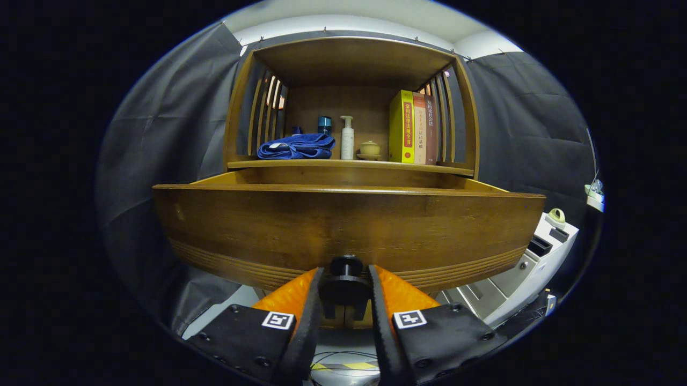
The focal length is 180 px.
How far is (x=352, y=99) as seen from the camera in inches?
25.69

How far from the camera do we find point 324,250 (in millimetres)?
156

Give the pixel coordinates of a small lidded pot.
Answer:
[370, 149]

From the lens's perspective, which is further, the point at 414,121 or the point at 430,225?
the point at 414,121

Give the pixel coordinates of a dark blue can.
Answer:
(324,125)

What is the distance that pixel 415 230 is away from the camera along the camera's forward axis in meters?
0.15

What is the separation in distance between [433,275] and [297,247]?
0.15 m

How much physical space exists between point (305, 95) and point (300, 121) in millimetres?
149

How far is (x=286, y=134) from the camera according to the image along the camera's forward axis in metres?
0.71

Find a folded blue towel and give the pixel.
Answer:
[296, 146]

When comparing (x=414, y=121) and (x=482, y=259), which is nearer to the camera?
(x=482, y=259)

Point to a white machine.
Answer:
(528,262)

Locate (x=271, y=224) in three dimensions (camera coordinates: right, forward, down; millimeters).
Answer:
(-71, 151, 26)

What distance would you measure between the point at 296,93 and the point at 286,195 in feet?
2.54

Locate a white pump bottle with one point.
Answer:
[347,139]

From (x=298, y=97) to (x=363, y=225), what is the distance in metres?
0.79

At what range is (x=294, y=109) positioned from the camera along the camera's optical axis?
0.67 metres

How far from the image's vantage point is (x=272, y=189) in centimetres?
13.8

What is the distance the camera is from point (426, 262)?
161 mm

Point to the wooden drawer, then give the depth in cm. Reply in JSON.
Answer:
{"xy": [349, 225], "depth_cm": 14.8}

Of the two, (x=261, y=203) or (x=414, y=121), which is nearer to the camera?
(x=261, y=203)

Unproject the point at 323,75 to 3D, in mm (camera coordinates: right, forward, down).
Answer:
(-97, 524, -569)

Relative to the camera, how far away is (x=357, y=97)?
64.8 centimetres
